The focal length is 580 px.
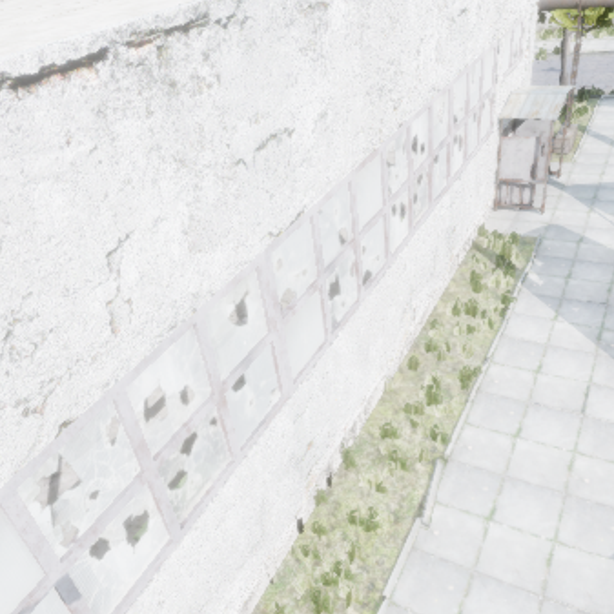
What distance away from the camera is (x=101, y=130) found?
479 cm

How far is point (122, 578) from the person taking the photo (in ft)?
30.7

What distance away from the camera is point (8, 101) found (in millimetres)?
4051

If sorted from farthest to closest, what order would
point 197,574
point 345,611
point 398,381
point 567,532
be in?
point 398,381 > point 567,532 > point 345,611 > point 197,574

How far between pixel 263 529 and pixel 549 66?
32236 mm

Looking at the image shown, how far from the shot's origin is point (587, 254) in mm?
16089

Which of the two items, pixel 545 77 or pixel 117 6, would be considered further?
pixel 545 77

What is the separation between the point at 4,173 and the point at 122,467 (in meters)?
8.52

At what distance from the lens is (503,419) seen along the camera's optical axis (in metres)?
11.4

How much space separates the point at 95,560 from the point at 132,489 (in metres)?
4.85

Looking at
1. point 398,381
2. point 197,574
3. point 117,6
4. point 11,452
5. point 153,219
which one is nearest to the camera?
point 11,452

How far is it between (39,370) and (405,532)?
7020 millimetres

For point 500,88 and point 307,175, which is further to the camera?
point 500,88

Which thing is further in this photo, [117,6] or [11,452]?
[117,6]

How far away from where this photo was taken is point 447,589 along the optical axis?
8705mm

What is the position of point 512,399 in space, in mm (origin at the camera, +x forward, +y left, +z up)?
(11834, -4168, -1900)

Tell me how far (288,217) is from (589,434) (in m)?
7.27

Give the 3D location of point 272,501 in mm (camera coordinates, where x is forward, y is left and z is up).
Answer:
(8711, 526, -2952)

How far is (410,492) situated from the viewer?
10237mm

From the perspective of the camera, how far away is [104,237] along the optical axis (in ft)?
16.4

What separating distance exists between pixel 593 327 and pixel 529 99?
25.7 feet

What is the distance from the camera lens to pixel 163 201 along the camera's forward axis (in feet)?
18.3

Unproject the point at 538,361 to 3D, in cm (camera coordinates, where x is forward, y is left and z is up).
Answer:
(1270, -502, -120)
